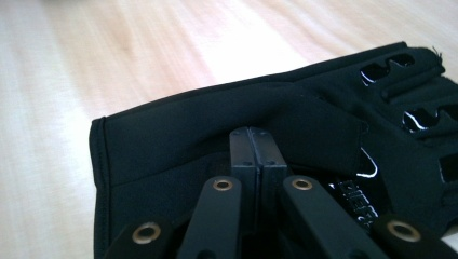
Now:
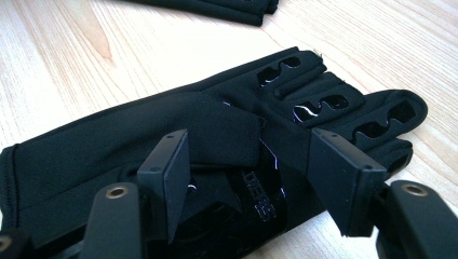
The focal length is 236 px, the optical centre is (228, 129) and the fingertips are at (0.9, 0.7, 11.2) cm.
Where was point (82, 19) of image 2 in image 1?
[103, 8]
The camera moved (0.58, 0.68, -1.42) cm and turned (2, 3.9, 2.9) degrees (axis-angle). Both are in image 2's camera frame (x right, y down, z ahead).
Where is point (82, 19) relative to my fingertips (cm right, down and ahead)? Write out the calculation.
Same point in image 1: (103, 8)
Lens distortion: small
Corrected for the turn = (103, 8) rotated by (-2, -3.9, -2.9) degrees = (78, 21)
Shift in x = 78 − 82 = -4 px, too small to triangulate
Estimated depth ≈ 18.4 cm
Right of the camera = (x − centre x) × depth ÷ focal length = (82 − 228) × 18.4 ÷ 236 = -11.4 cm
Down from the camera = (y − centre y) × depth ÷ focal length = (19 − 129) × 18.4 ÷ 236 = -8.6 cm
Offset = (right, down, depth) − fingertips = (-11.4, -8.6, 18.4) − (0.9, 0.7, 11.2) = (-12.3, -9.3, 7.2) cm
Would the fingertips close on that exact spot? no
